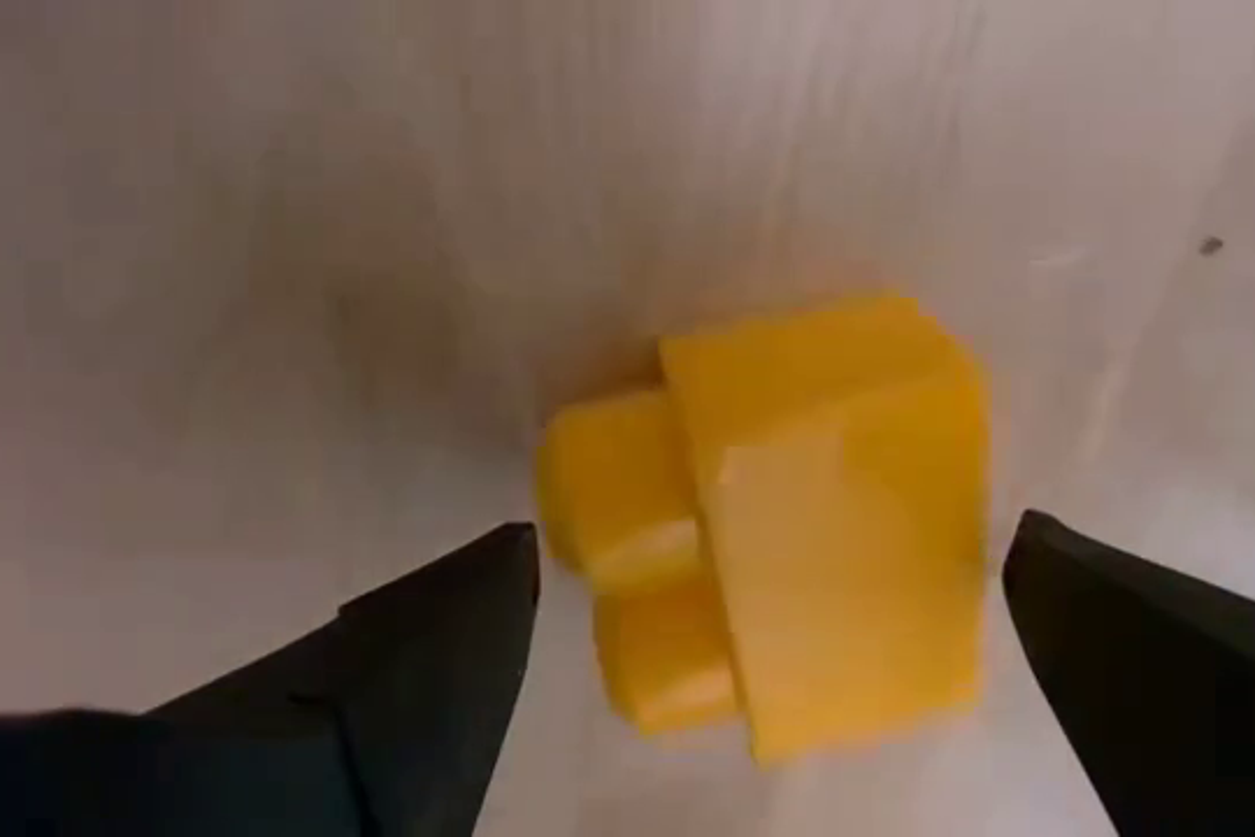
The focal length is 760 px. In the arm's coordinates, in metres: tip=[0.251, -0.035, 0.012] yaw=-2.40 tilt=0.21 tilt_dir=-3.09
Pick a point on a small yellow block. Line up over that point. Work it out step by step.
Small yellow block: at (661, 631)
Going straight down, the gripper lands at: (769, 549)
Offset right in the picture ≈ -0.016 m
Offset up in the picture ≈ -0.015 m
Picture right, in the arm's axes = (cos(yaw), sin(yaw)) = (cos(-2.40), sin(-2.40)) = (-0.737, -0.675)
Picture up, in the arm's axes = (-sin(yaw), cos(yaw)) = (0.675, -0.737)
Move = offset right * picture right + offset up * picture up = -0.016 * (-0.737, -0.675) + (-0.015) * (0.675, -0.737) = (0.002, 0.022) m
New position = tip + move = (0.251, -0.035) + (0.002, 0.022) = (0.253, -0.013) m
Distance to move = sqrt(0.002^2 + 0.022^2) = 0.022 m
Lined up already (within 0.02 m)? 0.022 >= 0.02, so no
